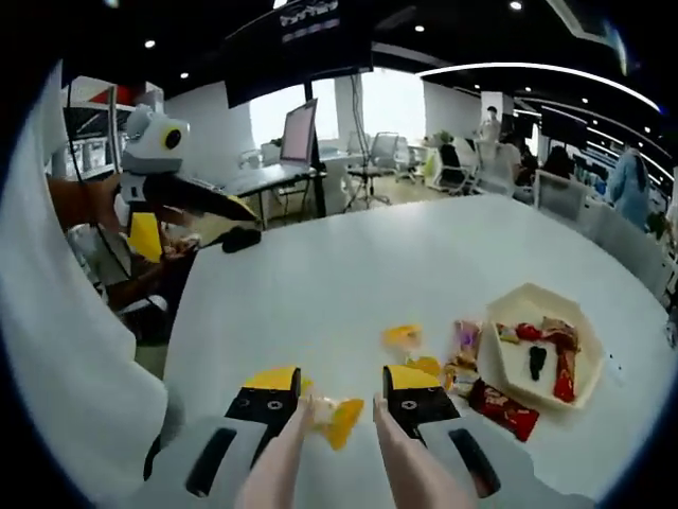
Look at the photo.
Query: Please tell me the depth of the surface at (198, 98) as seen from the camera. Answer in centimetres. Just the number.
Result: 268.0
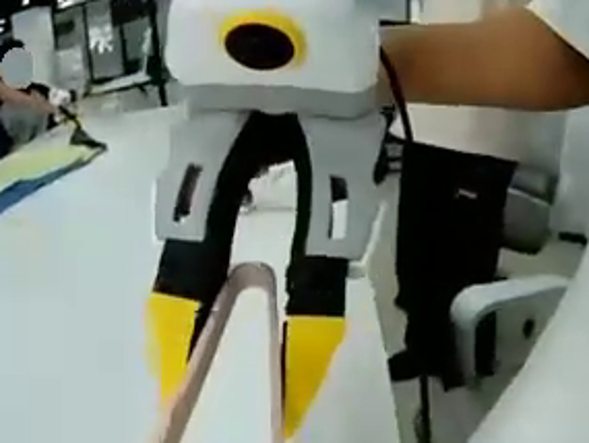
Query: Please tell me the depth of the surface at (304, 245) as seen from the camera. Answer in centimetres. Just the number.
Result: 16.1
